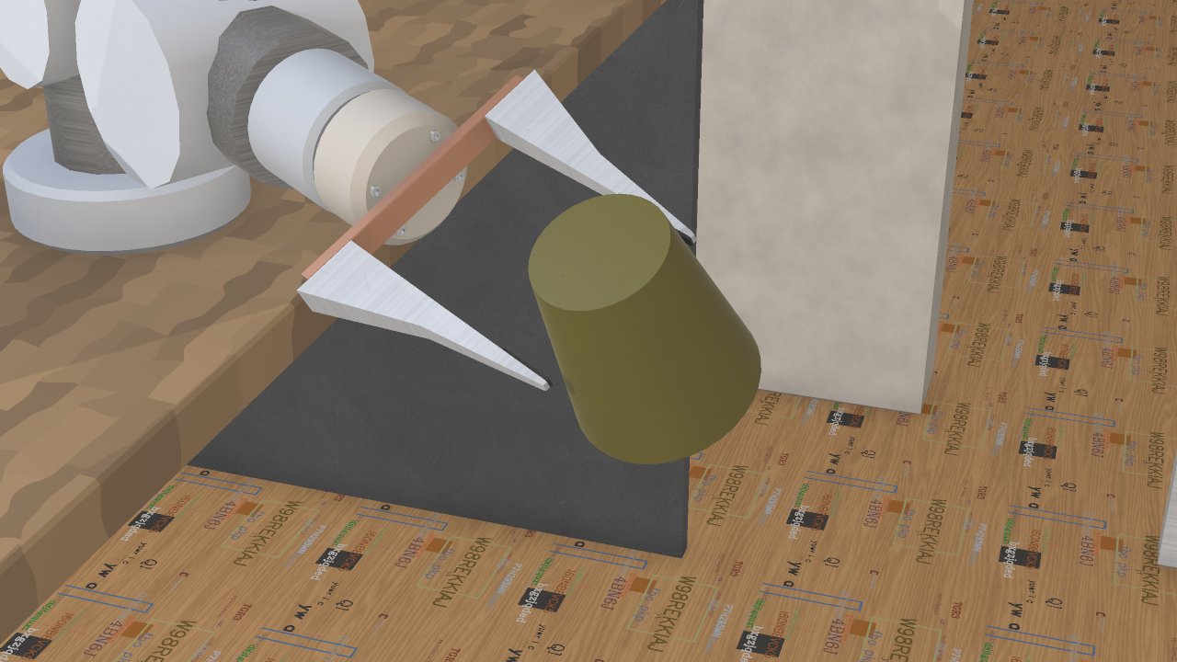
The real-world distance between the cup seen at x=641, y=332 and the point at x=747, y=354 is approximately six centimetres.
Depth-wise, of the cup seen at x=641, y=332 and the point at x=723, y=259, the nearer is the cup seen at x=641, y=332.
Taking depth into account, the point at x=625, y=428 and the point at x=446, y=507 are one hundred seventeen centimetres apart.
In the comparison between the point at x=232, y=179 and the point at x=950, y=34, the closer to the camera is the point at x=232, y=179.
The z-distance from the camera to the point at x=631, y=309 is fifty-four centimetres.
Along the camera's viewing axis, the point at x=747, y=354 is fifty-nine centimetres out.
